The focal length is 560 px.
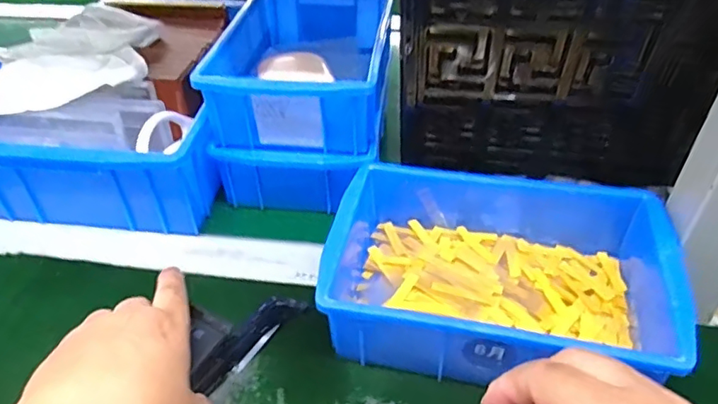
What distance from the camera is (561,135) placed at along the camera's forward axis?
0.40 metres

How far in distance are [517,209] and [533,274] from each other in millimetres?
55

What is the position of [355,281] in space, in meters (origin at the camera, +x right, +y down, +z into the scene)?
(-0.003, 0.056, 0.392)

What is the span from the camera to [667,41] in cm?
32.4

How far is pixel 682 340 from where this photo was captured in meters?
0.29

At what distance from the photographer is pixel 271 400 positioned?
13.08 inches

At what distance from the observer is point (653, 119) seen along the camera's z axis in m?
0.37

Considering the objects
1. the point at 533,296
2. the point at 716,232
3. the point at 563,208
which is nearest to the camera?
the point at 716,232

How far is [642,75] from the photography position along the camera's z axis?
1.132ft

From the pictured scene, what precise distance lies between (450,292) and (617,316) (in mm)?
103

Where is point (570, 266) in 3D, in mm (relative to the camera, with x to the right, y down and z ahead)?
(144, 44, 386)

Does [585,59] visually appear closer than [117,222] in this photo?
Yes

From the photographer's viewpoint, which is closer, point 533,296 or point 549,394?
point 549,394

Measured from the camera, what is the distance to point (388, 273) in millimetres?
385

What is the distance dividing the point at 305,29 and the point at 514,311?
34.4 centimetres

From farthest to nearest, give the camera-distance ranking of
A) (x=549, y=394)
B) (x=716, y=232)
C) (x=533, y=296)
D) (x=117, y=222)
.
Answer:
(x=117, y=222) → (x=533, y=296) → (x=716, y=232) → (x=549, y=394)

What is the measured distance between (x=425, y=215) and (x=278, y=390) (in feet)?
0.54

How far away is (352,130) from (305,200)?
78 millimetres

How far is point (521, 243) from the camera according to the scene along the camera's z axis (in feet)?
1.31

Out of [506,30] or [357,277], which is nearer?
[506,30]

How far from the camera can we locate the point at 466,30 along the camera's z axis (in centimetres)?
34.0

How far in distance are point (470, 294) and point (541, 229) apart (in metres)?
0.09

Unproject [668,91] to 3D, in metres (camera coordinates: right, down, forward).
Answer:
(0.189, -0.068, 0.349)
